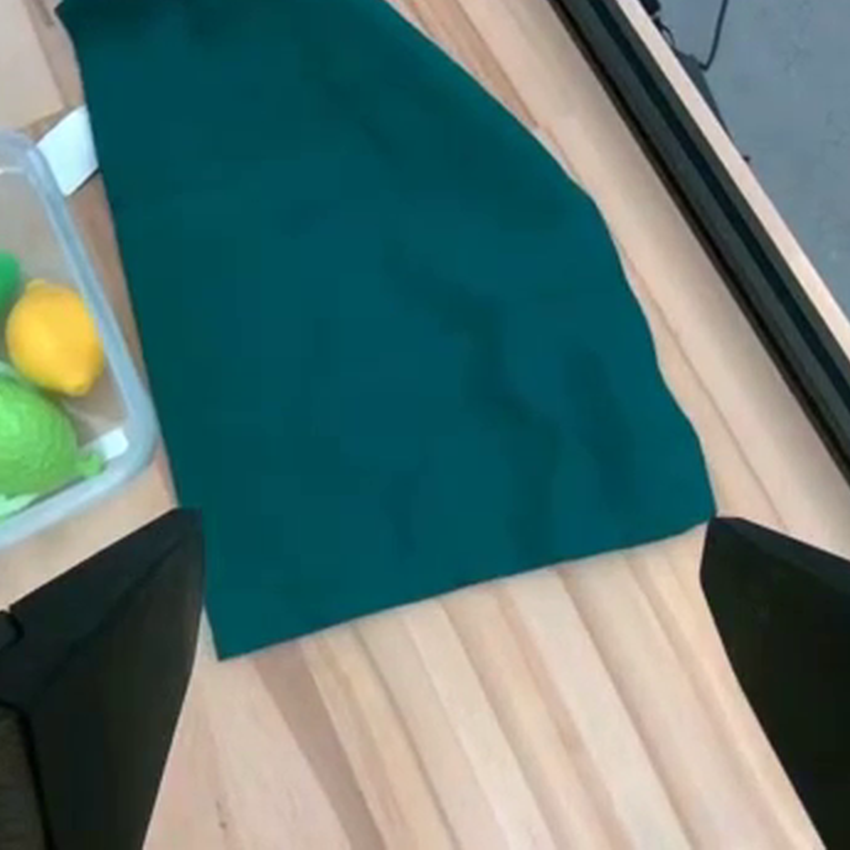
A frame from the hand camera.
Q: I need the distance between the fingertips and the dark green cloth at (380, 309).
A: 10.9 inches
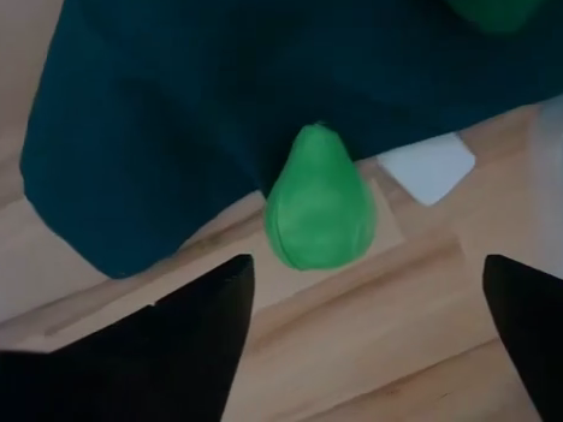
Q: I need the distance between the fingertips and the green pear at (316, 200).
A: 2.1 inches
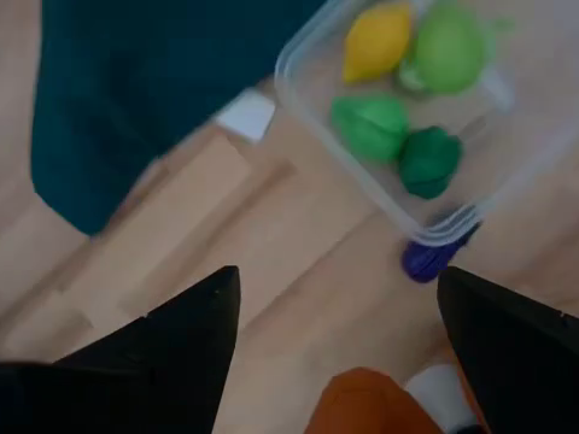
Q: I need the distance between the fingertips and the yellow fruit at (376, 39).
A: 8.6 inches
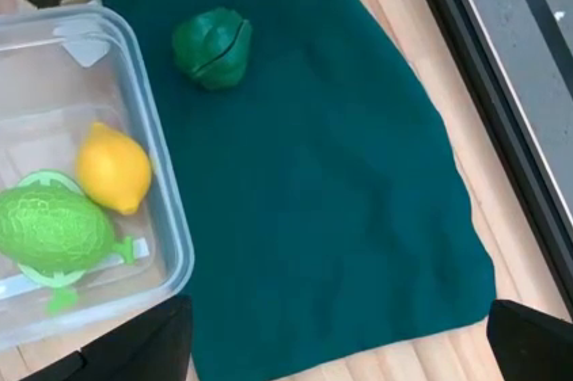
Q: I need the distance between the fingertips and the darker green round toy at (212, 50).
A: 9.1 inches
